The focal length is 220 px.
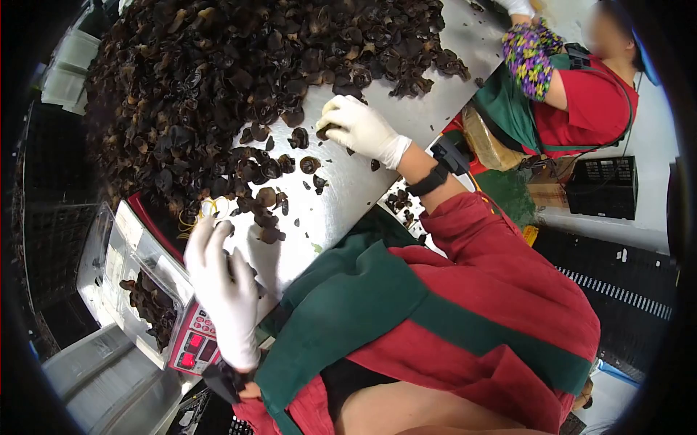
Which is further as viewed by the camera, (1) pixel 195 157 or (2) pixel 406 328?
(1) pixel 195 157

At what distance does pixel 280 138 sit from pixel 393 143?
0.193 metres

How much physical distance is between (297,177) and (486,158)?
2.383ft

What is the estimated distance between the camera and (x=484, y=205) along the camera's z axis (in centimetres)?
28.3

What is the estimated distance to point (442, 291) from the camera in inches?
7.04

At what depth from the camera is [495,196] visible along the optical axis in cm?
137.3

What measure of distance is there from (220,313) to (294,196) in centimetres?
22.5

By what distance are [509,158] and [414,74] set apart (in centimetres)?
56.6

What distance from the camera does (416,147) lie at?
319 millimetres

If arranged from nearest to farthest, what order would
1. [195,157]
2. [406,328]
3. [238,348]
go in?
[406,328], [238,348], [195,157]

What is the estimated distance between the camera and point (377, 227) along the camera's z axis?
0.399 metres

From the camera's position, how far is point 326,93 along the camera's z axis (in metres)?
0.372

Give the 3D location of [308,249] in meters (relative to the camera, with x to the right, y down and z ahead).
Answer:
(-0.063, 0.062, 0.381)

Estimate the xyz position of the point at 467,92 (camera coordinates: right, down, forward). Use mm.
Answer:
(280, -276, 400)

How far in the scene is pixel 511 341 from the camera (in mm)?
115

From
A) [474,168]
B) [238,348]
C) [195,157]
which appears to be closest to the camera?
[238,348]

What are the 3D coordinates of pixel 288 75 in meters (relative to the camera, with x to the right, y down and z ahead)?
(-0.101, -0.244, 0.332)

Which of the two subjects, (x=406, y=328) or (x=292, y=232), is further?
(x=292, y=232)

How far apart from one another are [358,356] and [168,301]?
0.259m

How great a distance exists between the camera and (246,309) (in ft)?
0.726

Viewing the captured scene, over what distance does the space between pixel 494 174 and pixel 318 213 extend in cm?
150.9

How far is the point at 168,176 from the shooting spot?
0.292 metres

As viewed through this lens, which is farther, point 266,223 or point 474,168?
point 474,168
